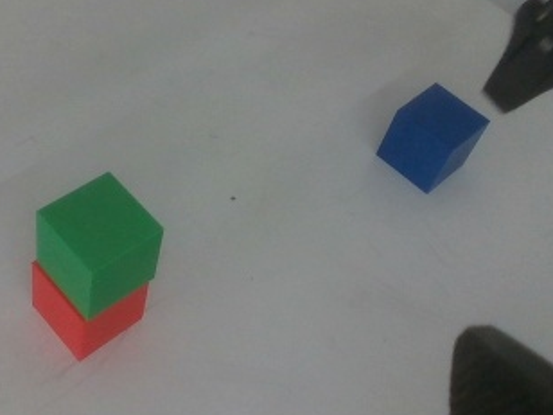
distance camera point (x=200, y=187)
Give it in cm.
59.2 cm
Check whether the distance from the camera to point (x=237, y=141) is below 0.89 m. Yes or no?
yes
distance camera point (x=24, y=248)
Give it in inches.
21.1 in
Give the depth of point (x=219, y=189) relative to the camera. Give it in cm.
59.4 cm
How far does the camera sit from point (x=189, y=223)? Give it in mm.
571 mm
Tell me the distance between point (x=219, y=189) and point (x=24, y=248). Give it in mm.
147 mm
